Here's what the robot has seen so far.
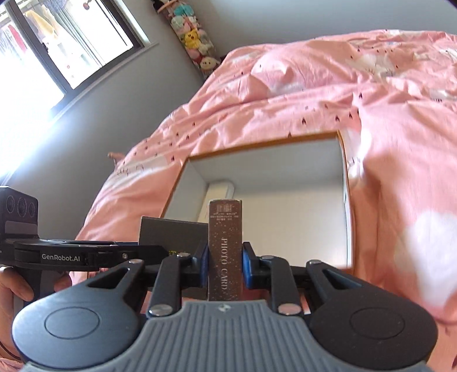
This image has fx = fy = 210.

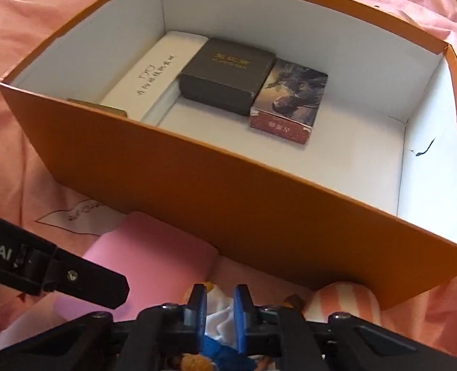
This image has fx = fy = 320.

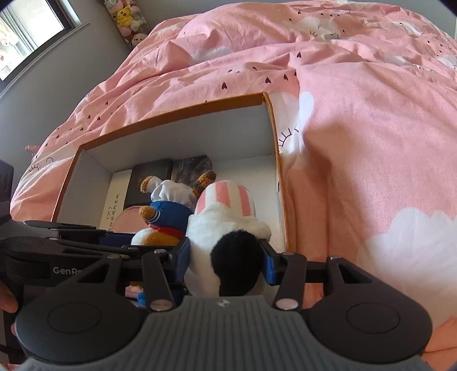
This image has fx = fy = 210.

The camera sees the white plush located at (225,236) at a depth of 12.1 cm.
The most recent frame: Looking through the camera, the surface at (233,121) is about 25.4 cm away.
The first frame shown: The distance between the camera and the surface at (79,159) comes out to 120.4 cm.
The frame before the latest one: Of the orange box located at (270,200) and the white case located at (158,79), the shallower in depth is the orange box.
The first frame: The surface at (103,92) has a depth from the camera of 129.8 cm.
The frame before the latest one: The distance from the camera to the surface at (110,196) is 23.0 cm.
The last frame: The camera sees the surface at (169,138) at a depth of 28.4 cm.
